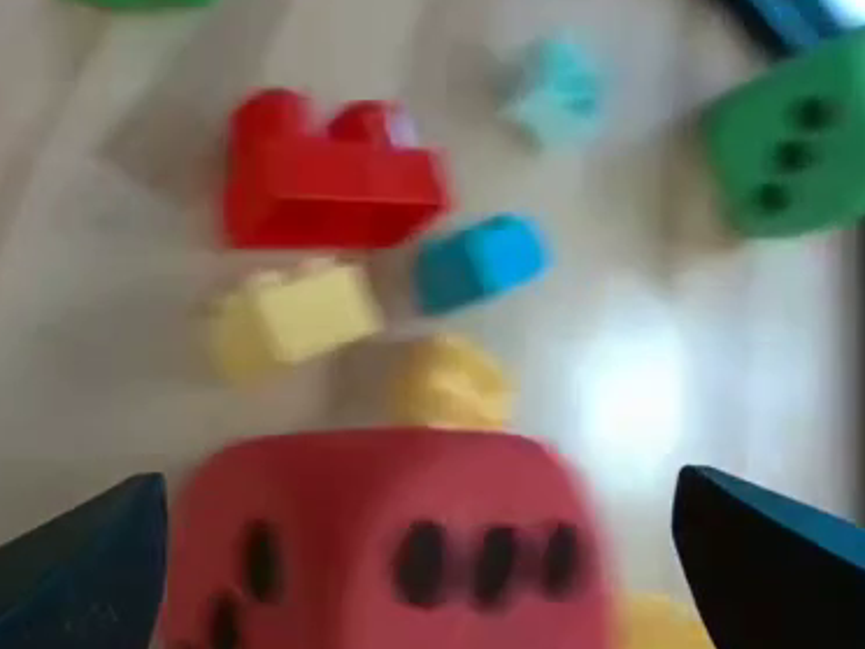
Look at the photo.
Which direction along the image's vertical axis must the gripper shift to point at the red die located at (x=384, y=587)? I'd say down.
